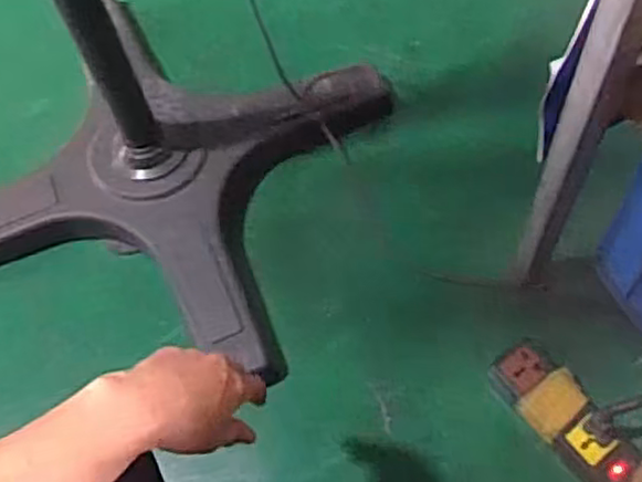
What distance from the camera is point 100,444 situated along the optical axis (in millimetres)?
436

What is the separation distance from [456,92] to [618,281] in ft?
1.148

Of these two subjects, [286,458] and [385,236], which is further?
[385,236]

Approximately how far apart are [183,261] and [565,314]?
1.593 ft

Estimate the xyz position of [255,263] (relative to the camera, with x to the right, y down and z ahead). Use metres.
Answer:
(-0.080, 0.028, 0.951)

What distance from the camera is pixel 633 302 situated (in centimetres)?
84.1

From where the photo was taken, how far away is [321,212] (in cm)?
98.0

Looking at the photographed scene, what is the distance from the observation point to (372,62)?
105.3 cm

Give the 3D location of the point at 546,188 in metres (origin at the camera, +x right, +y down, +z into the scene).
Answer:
(0.217, -0.051, 0.701)

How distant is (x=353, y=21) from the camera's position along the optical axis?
110.2 centimetres

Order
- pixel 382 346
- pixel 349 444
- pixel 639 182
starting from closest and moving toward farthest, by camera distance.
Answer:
1. pixel 639 182
2. pixel 349 444
3. pixel 382 346

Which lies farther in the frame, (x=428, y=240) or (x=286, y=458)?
(x=428, y=240)

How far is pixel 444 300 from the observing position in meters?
0.906

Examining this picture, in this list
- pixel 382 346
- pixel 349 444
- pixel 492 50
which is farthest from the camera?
pixel 492 50

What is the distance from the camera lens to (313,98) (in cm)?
96.5

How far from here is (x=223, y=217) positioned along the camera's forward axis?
3.019ft

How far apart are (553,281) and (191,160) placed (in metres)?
0.482

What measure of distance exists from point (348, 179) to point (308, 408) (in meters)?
0.308

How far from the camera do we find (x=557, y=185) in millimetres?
680

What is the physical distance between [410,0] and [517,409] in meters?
0.645

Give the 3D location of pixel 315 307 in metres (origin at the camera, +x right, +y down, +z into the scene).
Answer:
(-0.006, 0.083, 0.931)

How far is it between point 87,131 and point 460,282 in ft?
1.647
